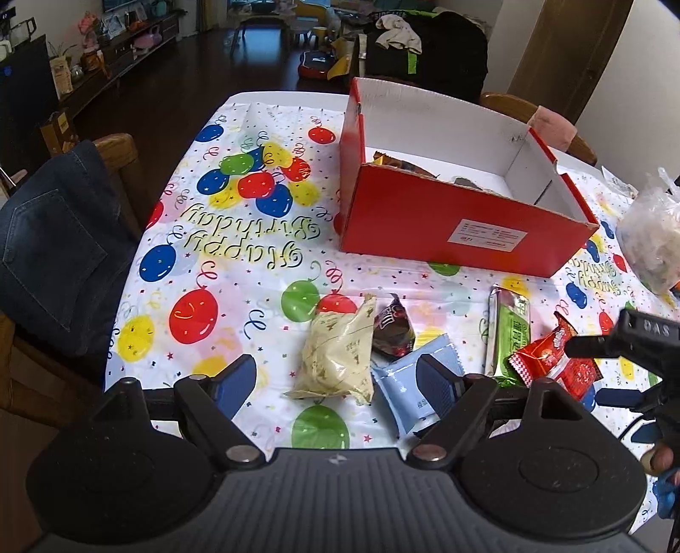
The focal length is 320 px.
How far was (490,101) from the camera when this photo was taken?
2.351 feet

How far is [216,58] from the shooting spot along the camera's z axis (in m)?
2.43

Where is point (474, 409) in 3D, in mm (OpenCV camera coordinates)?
(38, 34, 76)

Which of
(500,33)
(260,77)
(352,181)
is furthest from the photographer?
(260,77)

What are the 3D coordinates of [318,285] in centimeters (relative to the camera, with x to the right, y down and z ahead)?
(-1.7, 0.2, 29.0)

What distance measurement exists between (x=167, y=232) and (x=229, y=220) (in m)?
0.07

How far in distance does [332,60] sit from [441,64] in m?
1.17

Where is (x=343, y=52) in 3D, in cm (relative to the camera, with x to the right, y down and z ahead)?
(5.0, -158.4, 176.0)

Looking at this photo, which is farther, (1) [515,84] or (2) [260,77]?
(2) [260,77]

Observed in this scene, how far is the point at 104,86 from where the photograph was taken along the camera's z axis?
1707mm

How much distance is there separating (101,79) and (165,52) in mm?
1399

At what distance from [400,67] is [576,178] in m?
1.49

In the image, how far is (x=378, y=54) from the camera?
58.61 inches

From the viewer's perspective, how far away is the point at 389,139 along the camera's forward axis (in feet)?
1.38

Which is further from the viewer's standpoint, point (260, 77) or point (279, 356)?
point (260, 77)

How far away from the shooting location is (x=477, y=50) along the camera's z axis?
1443mm

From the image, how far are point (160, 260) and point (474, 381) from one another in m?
0.29

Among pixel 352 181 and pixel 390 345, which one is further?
pixel 352 181

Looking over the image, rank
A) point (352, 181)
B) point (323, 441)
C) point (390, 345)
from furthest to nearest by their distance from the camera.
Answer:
1. point (352, 181)
2. point (390, 345)
3. point (323, 441)

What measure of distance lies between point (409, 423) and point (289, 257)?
0.19 metres

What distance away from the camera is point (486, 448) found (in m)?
0.06

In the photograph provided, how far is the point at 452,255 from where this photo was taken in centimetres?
31.6

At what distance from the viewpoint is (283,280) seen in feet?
0.95
